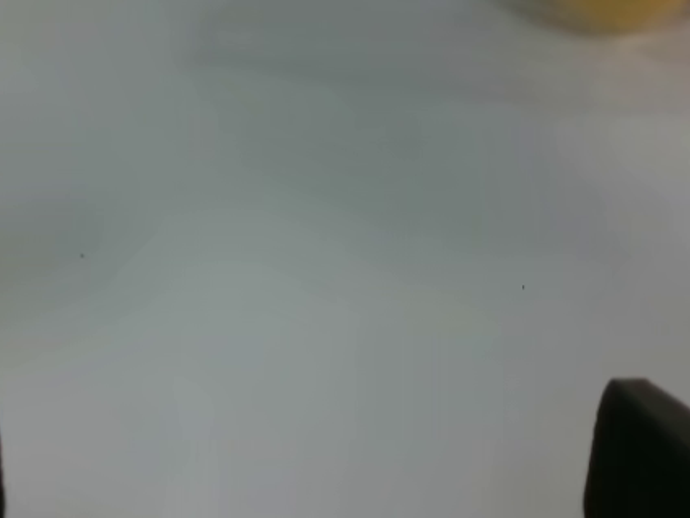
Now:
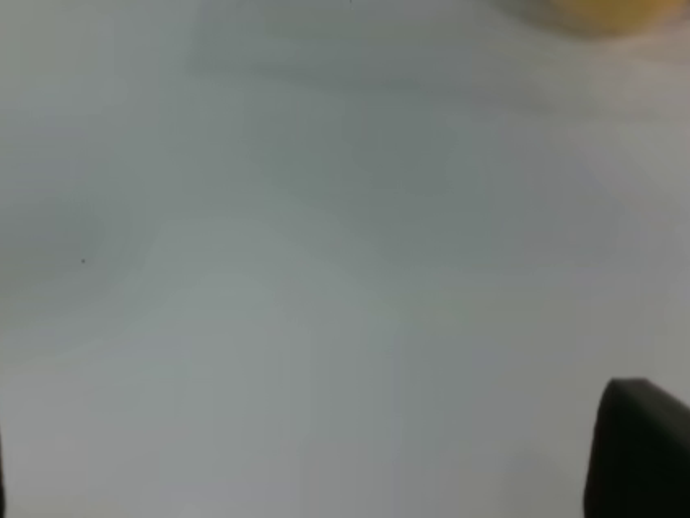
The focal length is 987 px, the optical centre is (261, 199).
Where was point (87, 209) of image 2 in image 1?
[86, 205]
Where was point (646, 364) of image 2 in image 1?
[647, 363]
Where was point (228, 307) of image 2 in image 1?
[228, 304]
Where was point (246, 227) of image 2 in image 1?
[246, 224]
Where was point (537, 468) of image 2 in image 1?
[537, 467]
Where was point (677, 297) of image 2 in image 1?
[678, 296]
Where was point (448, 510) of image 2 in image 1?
[447, 509]
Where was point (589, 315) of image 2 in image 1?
[590, 313]
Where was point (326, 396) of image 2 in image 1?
[326, 394]
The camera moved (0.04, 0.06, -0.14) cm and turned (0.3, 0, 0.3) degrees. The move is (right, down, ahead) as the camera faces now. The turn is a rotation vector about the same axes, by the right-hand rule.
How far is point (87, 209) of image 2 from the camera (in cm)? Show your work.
Same point in image 1: (86, 205)
Lens distortion: small
Without the rotation = (86, 205) rotated by (-0.3, 0, -0.3) degrees = (86, 211)
Parallax in y = 211 - 209 = 2 px, too small to triangulate
Depth ~ 43.5 cm
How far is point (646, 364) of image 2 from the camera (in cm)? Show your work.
Same point in image 1: (647, 363)
Lens distortion: small
Without the rotation = (647, 363) rotated by (-0.3, 0, -0.3) degrees = (648, 366)
Parallax in x = 648 - 646 = 2 px, too small to triangulate
Depth ~ 40.1 cm
